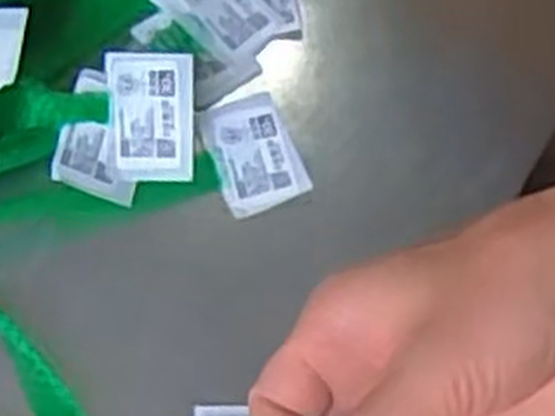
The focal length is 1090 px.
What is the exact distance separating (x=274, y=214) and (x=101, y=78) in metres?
0.104

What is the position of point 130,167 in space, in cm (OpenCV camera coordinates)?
(-6.9, -1.9, 51.7)

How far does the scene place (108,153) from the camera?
0.515 meters

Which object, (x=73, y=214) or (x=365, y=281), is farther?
(x=73, y=214)

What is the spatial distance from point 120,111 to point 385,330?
0.866 feet

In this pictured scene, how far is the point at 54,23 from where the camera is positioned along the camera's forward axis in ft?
1.832

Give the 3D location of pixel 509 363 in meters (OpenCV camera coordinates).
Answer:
(0.057, 0.038, 0.266)

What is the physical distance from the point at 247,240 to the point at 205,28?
0.363ft

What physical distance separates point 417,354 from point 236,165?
26.9cm

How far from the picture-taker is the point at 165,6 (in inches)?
21.84

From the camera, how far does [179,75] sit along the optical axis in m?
0.516

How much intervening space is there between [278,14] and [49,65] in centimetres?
11.9

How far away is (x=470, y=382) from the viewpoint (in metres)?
0.265

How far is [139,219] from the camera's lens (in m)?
0.513

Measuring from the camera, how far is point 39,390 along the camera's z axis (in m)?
0.475

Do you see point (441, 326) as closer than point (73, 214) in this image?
Yes

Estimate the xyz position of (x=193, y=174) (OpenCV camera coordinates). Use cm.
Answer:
(-4.0, -1.6, 52.5)

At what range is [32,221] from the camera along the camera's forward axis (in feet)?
1.631

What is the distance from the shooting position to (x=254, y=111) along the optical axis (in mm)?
539

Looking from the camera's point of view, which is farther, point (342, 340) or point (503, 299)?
point (342, 340)

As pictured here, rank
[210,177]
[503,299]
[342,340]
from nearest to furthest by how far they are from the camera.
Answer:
[503,299], [342,340], [210,177]

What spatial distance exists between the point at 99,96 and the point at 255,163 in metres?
0.080

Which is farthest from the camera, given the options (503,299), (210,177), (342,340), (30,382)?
(210,177)
